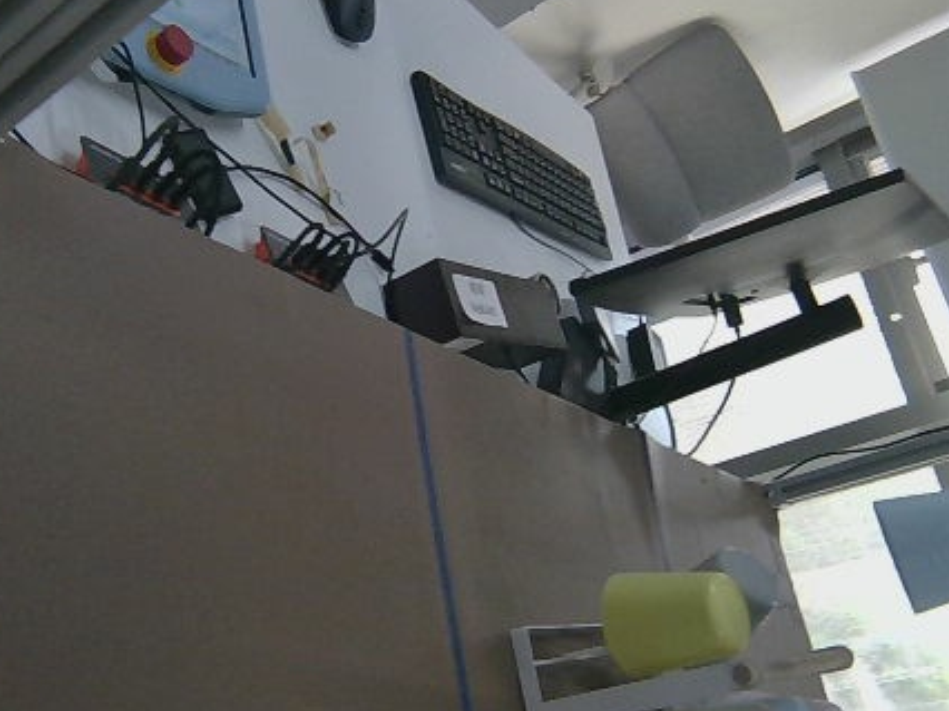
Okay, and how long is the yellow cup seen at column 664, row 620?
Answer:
10.0 cm or so.
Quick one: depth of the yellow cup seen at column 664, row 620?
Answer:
The yellow cup seen at column 664, row 620 sits about 73.3 cm away.
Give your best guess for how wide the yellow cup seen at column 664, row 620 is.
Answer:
I'd say 6.5 cm.
